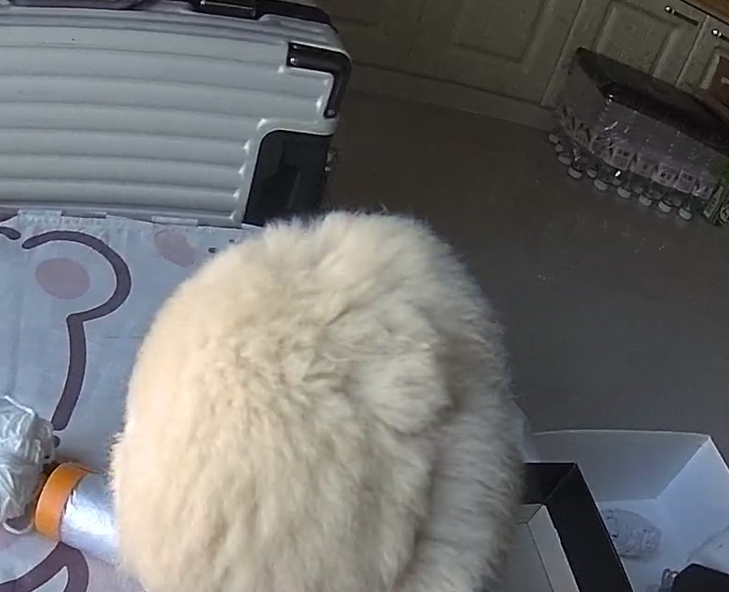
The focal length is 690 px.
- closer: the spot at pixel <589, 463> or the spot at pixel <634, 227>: spot at pixel <589, 463>
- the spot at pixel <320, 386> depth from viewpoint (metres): 0.109
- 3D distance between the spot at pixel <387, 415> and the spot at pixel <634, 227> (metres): 1.393
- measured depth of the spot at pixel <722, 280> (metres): 1.336
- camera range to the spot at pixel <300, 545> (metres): 0.098
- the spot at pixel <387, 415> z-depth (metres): 0.108
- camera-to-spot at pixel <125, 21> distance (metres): 0.509
